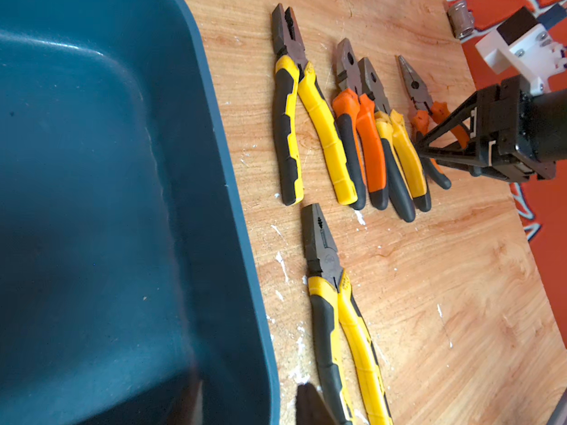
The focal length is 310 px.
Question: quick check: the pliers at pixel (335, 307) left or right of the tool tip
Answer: To bring the tool in line with the pliers at pixel (335, 307), nudge it right.

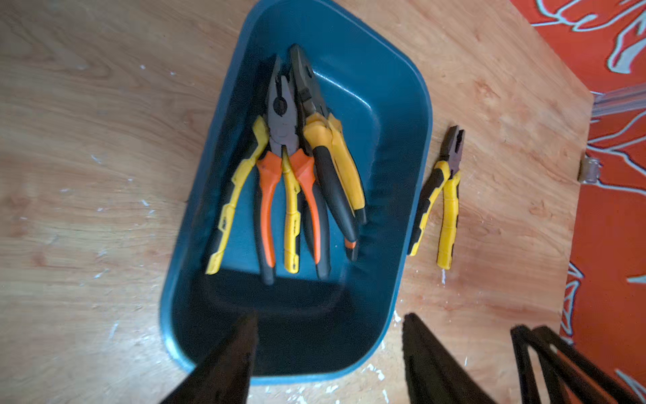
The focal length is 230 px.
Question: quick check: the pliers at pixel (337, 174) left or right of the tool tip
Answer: To bring the tool in line with the pliers at pixel (337, 174), nudge it right.

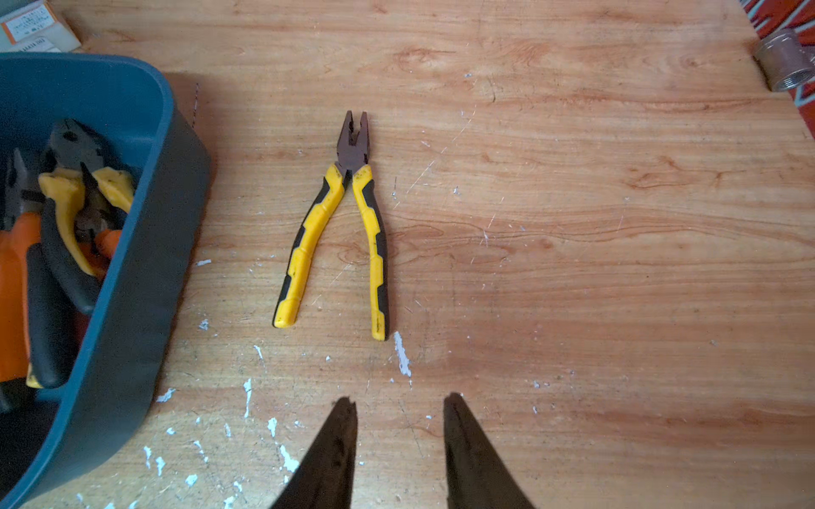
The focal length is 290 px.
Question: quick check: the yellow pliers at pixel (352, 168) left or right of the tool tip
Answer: To bring the tool in line with the yellow pliers at pixel (352, 168), nudge it left.

